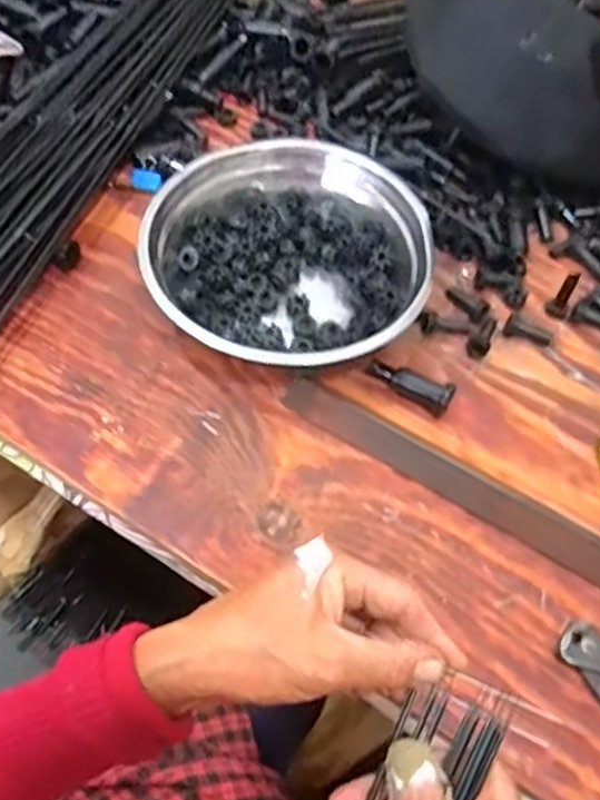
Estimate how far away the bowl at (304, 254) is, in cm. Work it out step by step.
Opposite edges: (136, 254), (435, 254)
True size ≈ 23.3 cm
Apparent size = 435 − 136 = 299 px
Focal length ≈ 720 px
Depth = focal length × true size ÷ apparent size = 720 × 23.3 ÷ 299 = 56.1 cm
